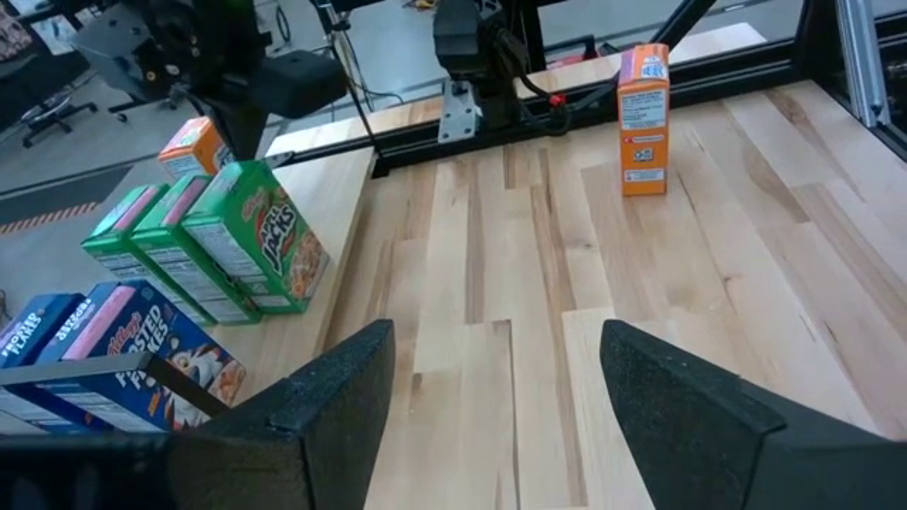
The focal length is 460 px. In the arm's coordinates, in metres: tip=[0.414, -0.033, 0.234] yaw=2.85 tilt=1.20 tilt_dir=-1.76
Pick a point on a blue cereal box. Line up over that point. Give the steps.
Blue cereal box: at (131, 323)
Spot straight below the gripper: below the picture
Gap right in the picture ~ -0.248 m
Gap up in the picture ~ 0.120 m
Picture right, in the arm's axes = (cos(yaw), sin(yaw)) = (cos(2.85), sin(2.85)) = (-0.958, 0.287)
Picture up, in the arm's axes = (-sin(yaw), cos(yaw)) = (-0.287, -0.958)
Move = gap right * picture right + gap up * picture up = -0.248 * (-0.958, 0.287) + 0.120 * (-0.287, -0.958) = (0.203, -0.186) m
New position = tip + move = (0.414, -0.033) + (0.203, -0.186) = (0.617, -0.219) m
Distance to move = sqrt(0.203**2 + (-0.186)**2) = 0.275 m
Lined up already (within 0.02 m)? 0.275 >= 0.02, so no
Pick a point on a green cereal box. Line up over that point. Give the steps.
Green cereal box: at (244, 221)
Spot straight below the gripper: below the picture
Gap right in the picture ~ -0.203 m
Gap up in the picture ~ 0.214 m
Picture right, in the arm's axes = (cos(yaw), sin(yaw)) = (cos(2.85), sin(2.85)) = (-0.958, 0.287)
Picture up, in the arm's axes = (-sin(yaw), cos(yaw)) = (-0.287, -0.958)
Move = gap right * picture right + gap up * picture up = -0.203 * (-0.958, 0.287) + 0.214 * (-0.287, -0.958) = (0.133, -0.263) m
New position = tip + move = (0.414, -0.033) + (0.133, -0.263) = (0.547, -0.296) m
Distance to move = sqrt(0.133**2 + (-0.263)**2) = 0.295 m
Lined up already (within 0.02 m)? 0.295 >= 0.02, so no
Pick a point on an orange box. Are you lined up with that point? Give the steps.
Orange box: at (644, 84)
Spot straight below the gripper: below the picture
Gap right in the picture ~ 0.127 m
Gap up in the picture ~ 0.320 m
Picture right, in the arm's axes = (cos(yaw), sin(yaw)) = (cos(2.85), sin(2.85)) = (-0.958, 0.287)
Picture up, in the arm's axes = (-sin(yaw), cos(yaw)) = (-0.287, -0.958)
Move = gap right * picture right + gap up * picture up = 0.127 * (-0.958, 0.287) + 0.320 * (-0.287, -0.958) = (-0.214, -0.270) m
New position = tip + move = (0.414, -0.033) + (-0.214, -0.270) = (0.200, -0.303) m
Distance to move = sqrt((-0.214)**2 + (-0.270)**2) = 0.345 m
Lined up (within 0.02 m)? 0.345 >= 0.02, so no
